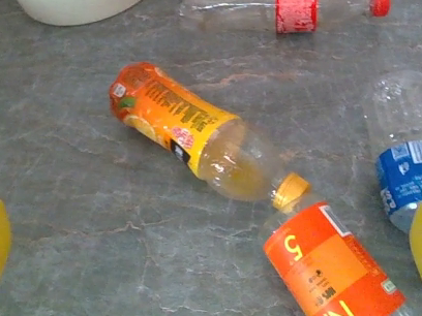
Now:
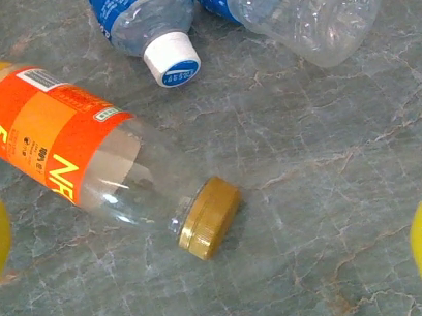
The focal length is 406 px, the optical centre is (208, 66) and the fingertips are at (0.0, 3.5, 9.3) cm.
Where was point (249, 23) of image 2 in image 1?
out of view
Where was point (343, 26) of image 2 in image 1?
out of view
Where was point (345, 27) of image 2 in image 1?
out of view
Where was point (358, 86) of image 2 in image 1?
out of view
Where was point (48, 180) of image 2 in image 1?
[321, 315]
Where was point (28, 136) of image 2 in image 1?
[321, 270]
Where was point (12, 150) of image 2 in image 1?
[300, 271]
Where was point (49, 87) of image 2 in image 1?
[343, 232]
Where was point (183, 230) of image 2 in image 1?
out of view
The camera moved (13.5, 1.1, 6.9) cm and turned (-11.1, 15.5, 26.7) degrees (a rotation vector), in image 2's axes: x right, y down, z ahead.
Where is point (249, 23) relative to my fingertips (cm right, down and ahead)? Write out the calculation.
Match in image 1: out of view, so can't triangulate
Depth ~ 24.8 cm
Right of the camera = (x - centre x) * depth / focal length = (249 - 208) * 24.8 / 406 = 2.5 cm
Down from the camera = (y - centre y) * depth / focal length = (23 - 66) * 24.8 / 406 = -2.6 cm
From the fingertips = (right, down, depth) - fingertips = (2.5, -2.6, 24.8) - (0.0, 3.5, 9.3) = (2.5, -6.1, 15.5) cm
Between the fingers? no
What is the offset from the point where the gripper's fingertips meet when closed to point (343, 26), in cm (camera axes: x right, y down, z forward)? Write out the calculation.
Match in image 1: out of view, so can't triangulate
Depth ~ 21.7 cm
Right of the camera = (x - centre x) * depth / focal length = (343 - 208) * 21.7 / 406 = 7.2 cm
Down from the camera = (y - centre y) * depth / focal length = (26 - 66) * 21.7 / 406 = -2.1 cm
From the fingertips = (right, down, depth) - fingertips = (7.2, -2.1, 21.7) - (0.0, 3.5, 9.3) = (7.2, -5.6, 12.4) cm
Between the fingers? no
